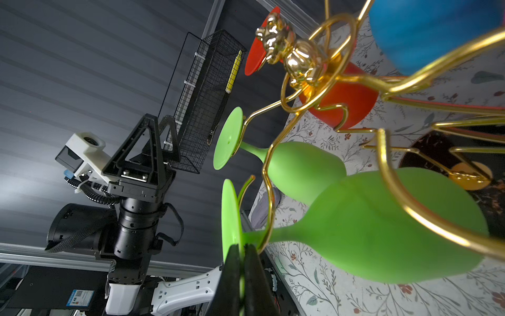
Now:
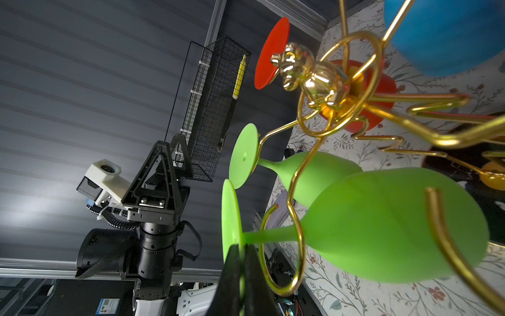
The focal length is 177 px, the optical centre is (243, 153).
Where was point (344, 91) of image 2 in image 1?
[323, 68]
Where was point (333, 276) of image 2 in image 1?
[311, 273]
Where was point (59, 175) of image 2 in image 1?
[39, 155]
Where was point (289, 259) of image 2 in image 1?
[270, 256]
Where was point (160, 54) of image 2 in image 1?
[156, 42]
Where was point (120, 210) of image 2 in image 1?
[100, 185]
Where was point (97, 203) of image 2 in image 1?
[76, 175]
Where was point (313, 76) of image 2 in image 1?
[294, 51]
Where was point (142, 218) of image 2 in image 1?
[123, 192]
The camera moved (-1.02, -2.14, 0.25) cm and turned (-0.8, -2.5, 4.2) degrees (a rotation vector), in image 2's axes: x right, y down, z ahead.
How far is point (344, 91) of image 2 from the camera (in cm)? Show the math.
Match in image 1: (323, 68)
Lens distortion: small
Without the rotation = (323, 68) rotated by (0.8, 2.5, -4.2) degrees = (326, 57)
Parallax in y = 57 - 91 = -34 px
Pixels from centre = 57 - 153 = -96 px
Depth = (focal length * move down - pixels from centre * move ahead) / parallax = (177 * (-2.14) - (-96) * 0.25) / (-34) = (-378.78 - (-24)) / (-34) = -354.78 / (-34) = 10.4 cm
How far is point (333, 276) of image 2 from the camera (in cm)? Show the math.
Match in image 1: (311, 273)
Lens distortion: small, but non-square pixels can throw off triangulation
Estimated depth: about 39.0 cm
